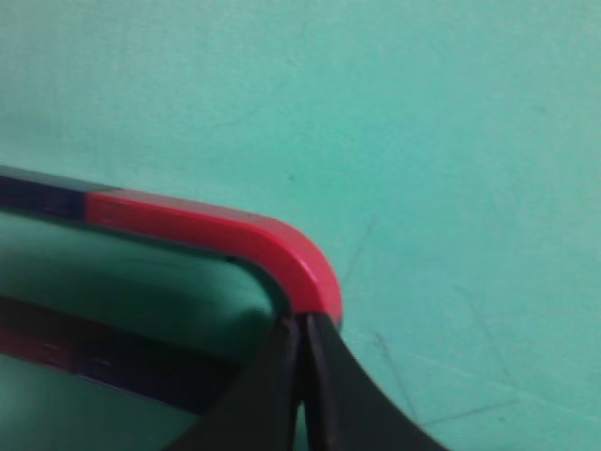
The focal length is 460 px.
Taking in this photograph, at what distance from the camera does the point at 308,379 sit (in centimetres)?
9.3

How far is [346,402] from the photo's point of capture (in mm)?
75

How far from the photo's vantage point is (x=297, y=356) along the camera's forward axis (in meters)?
0.093

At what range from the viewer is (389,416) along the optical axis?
0.235 feet

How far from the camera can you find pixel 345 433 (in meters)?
0.066

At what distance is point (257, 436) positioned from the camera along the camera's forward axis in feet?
0.213

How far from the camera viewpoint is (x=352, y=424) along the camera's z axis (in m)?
0.069

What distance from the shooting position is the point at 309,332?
0.102 metres
